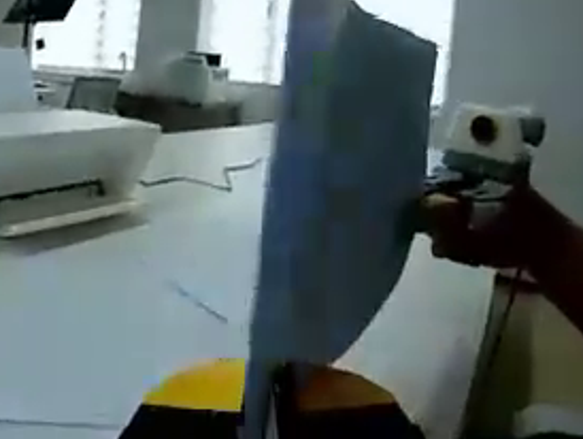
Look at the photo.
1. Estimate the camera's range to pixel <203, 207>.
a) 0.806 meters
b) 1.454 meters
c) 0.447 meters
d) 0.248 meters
a) 0.806 meters
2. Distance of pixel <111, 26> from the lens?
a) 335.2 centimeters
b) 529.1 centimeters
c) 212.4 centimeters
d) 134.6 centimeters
a) 335.2 centimeters
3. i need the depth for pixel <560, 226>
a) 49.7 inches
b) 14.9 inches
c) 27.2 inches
b) 14.9 inches
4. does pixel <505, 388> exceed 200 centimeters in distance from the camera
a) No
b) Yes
a) No
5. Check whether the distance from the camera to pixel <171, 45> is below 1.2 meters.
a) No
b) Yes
a) No
